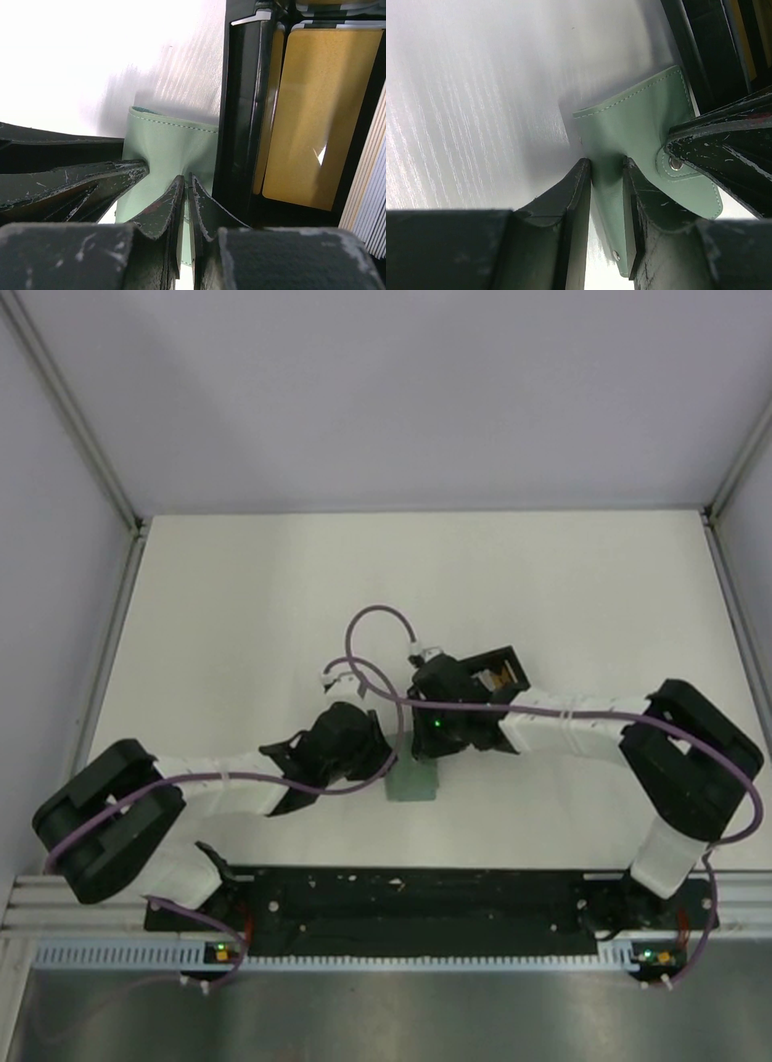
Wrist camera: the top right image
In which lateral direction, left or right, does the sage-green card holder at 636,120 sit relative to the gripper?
The sage-green card holder at 636,120 is positioned to the gripper's right.
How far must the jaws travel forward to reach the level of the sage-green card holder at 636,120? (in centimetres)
The axial distance from the jaws to the sage-green card holder at 636,120 is 1.9 cm.
